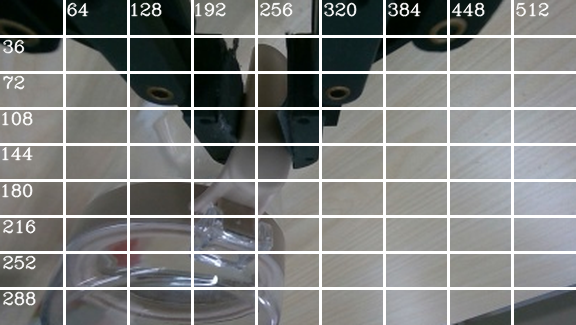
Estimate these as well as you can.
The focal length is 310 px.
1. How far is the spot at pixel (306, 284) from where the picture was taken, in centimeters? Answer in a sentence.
The estimated depth of the spot at pixel (306, 284) from the camera is 32.6 centimeters.
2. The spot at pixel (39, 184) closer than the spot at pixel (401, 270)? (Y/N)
Y
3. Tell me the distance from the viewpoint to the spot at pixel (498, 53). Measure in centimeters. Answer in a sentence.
The picture puts the spot at pixel (498, 53) at a depth of 15.5 centimeters.
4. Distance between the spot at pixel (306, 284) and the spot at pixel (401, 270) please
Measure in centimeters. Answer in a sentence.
From the spot at pixel (306, 284) to the spot at pixel (401, 270) it is 9.9 centimeters.
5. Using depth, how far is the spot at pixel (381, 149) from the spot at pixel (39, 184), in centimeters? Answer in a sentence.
The spot at pixel (381, 149) and the spot at pixel (39, 184) are 22.8 centimeters apart.
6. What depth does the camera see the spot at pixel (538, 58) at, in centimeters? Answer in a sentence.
From the lens, the spot at pixel (538, 58) is about 15.7 centimeters away.
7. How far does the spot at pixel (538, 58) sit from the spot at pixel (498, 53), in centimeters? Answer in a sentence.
The Euclidean distance from the spot at pixel (498, 53) to the spot at pixel (538, 58) measures 2.3 centimeters.
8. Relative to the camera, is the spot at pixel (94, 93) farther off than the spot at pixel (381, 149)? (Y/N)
N
